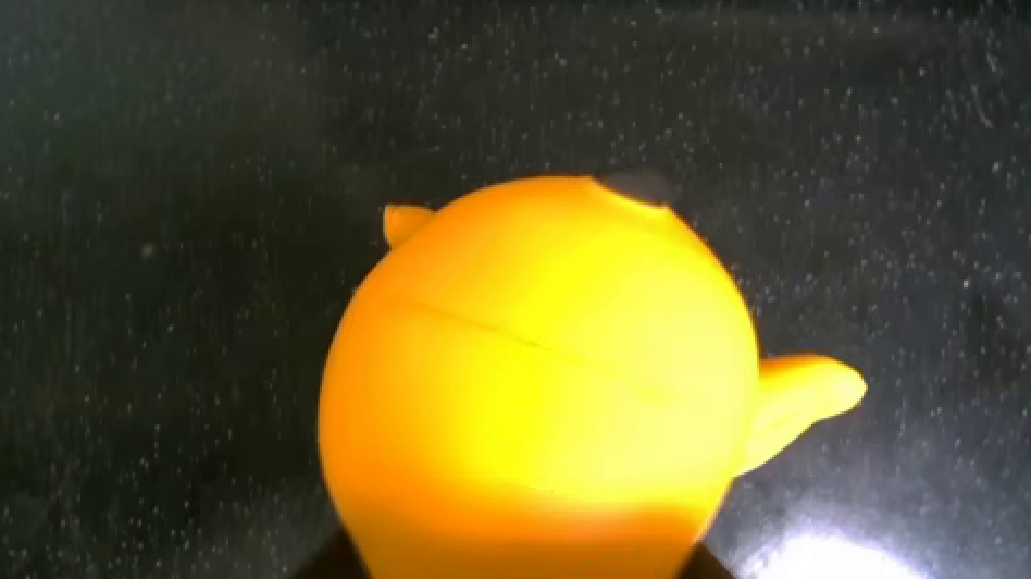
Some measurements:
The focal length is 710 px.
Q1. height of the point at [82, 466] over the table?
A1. Around 0.0 centimetres.

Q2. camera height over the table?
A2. Around 20.3 centimetres.

